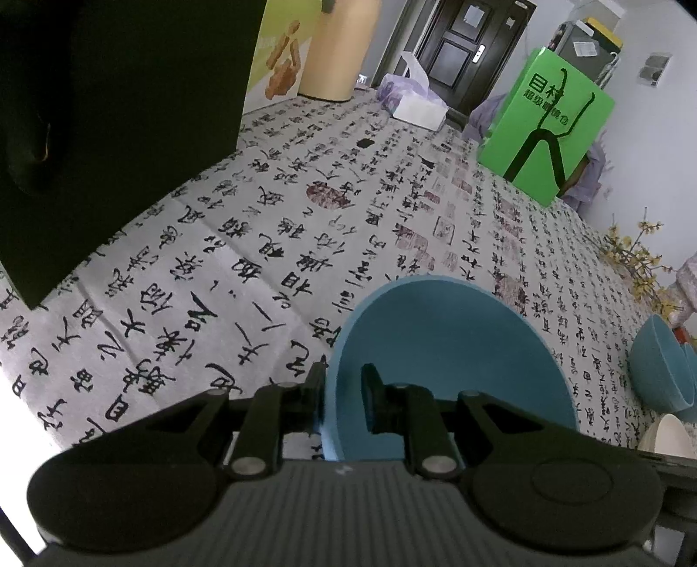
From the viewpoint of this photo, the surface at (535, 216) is 19.8 inches away.
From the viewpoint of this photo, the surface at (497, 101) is 39.5 inches away.
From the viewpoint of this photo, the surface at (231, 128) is 11.3 inches away.
